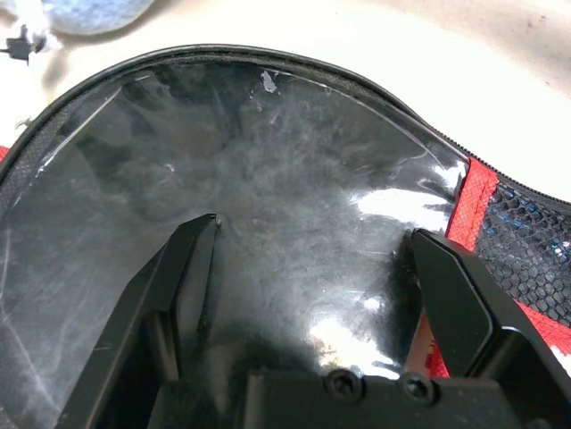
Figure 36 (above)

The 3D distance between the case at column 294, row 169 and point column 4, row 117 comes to 4.8 inches.
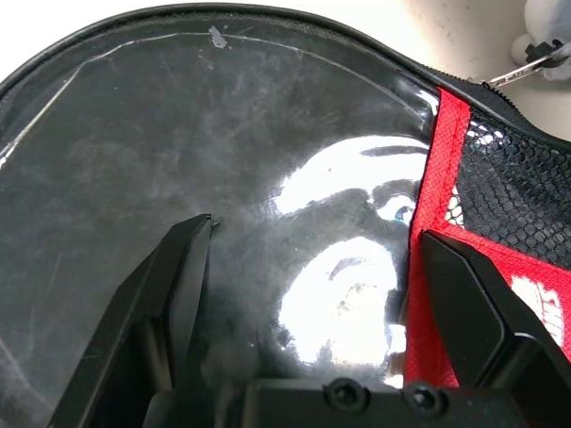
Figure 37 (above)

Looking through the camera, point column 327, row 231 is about 5.2 inches away.
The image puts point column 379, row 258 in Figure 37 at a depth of 5.1 inches.
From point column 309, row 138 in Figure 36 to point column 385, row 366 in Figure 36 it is 3.6 inches.
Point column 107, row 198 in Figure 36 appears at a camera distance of 5.2 inches.
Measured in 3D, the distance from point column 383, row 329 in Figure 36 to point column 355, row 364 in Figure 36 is 0.6 inches.
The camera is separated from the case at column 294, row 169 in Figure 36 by 5.5 inches.
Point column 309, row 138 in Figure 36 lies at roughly 5.6 inches from the camera.
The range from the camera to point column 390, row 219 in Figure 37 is 5.3 inches.
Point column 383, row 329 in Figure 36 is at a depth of 5.0 inches.
